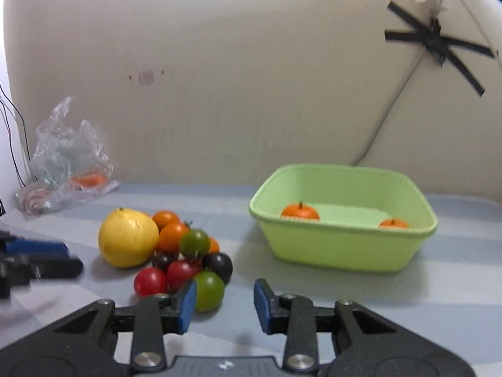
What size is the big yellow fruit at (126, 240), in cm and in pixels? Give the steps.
Real size ≈ 6.1 cm
Opposite edges: (118, 267), (136, 210)
Apparent size = √((136 - 118)² + (267 - 210)²) = 60 px
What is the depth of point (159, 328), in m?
0.07
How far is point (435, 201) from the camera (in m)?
0.31
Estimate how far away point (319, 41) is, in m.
0.30
